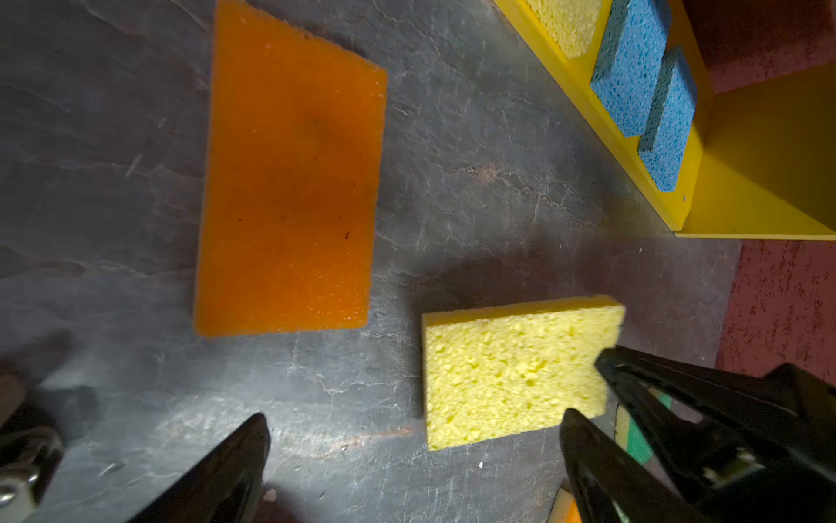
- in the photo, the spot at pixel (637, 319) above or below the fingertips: above
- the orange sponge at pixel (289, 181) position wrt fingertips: left: 5.0 centimetres, up: 6.1 centimetres, forward: 5.6 centimetres
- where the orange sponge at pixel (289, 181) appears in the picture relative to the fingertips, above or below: above
